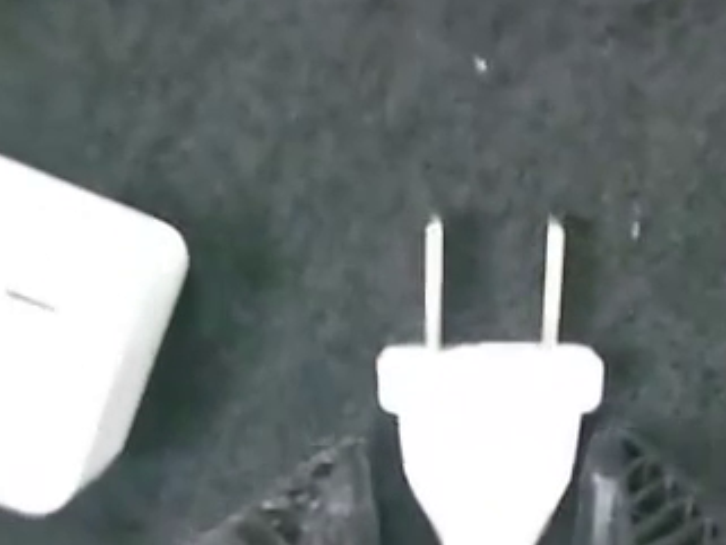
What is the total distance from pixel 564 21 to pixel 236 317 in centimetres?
4.9

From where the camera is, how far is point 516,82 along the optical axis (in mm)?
113

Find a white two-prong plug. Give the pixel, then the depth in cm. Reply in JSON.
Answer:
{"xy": [485, 421], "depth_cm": 11.0}

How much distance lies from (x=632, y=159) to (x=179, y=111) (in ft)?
0.165

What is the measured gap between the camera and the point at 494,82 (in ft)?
0.372

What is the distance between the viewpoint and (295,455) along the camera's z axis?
122 mm

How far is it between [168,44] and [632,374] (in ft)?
0.208

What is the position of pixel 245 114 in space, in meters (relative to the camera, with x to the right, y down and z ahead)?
(-0.013, -0.017, 0.116)

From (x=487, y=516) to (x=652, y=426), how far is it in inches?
0.91

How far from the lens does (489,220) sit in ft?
0.379

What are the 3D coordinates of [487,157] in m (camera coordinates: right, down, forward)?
(0.014, -0.013, 0.114)

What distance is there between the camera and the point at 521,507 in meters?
0.110

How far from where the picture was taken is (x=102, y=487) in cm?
12.5

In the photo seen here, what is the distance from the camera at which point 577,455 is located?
0.383 feet

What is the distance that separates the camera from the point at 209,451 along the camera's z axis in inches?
4.82
